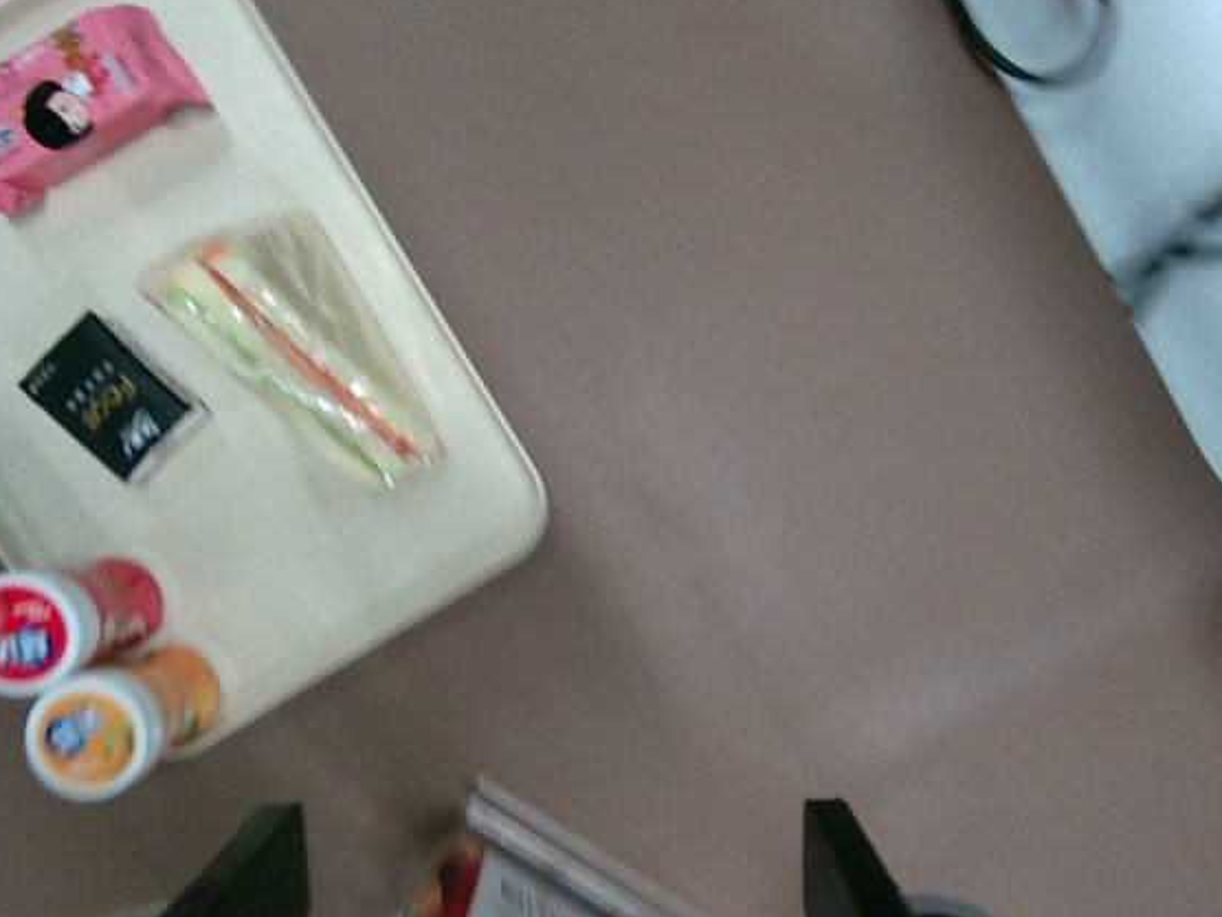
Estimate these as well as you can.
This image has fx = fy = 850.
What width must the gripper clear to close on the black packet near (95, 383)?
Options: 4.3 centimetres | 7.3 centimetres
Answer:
7.3 centimetres
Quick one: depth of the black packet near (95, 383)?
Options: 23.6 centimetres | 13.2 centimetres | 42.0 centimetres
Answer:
42.0 centimetres
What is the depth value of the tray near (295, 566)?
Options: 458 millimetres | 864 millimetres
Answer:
458 millimetres
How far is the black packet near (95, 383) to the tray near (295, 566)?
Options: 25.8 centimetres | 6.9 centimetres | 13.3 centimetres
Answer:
13.3 centimetres
